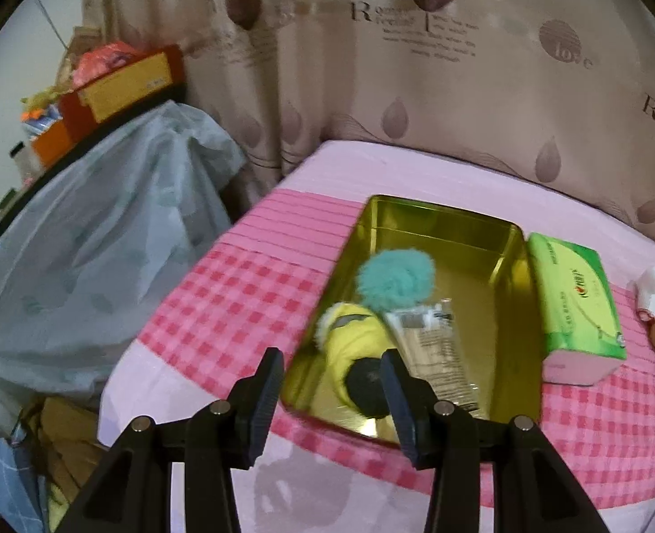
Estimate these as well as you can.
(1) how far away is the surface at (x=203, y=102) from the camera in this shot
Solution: 636 mm
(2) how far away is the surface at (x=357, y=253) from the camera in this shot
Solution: 283 mm
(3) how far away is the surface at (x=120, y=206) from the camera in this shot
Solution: 534 mm
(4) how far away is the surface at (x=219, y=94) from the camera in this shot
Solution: 593 mm
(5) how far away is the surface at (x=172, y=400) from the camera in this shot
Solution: 207 mm
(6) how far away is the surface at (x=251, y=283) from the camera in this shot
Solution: 297 mm
